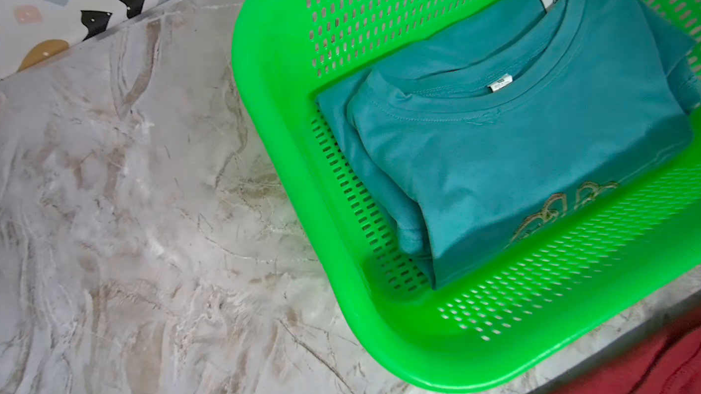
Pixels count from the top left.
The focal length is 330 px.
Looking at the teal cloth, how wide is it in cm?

My estimate is 17.5 cm.

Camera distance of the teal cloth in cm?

About 25.8 cm.

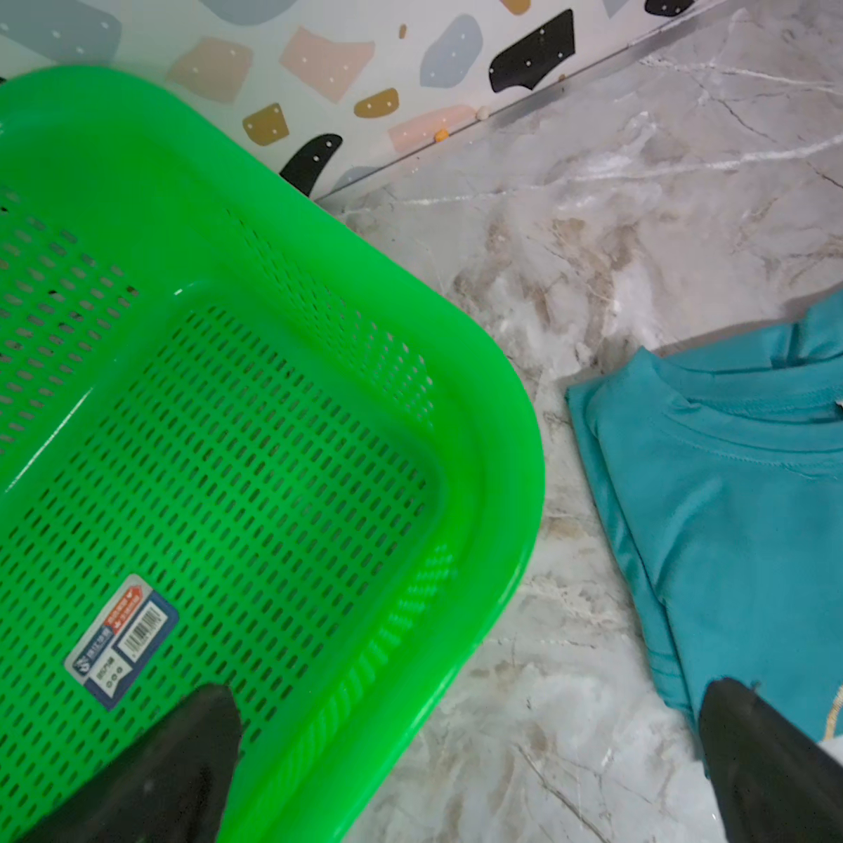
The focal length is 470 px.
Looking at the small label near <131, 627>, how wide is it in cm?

My estimate is 3.5 cm.

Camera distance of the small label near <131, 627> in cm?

About 23.6 cm.

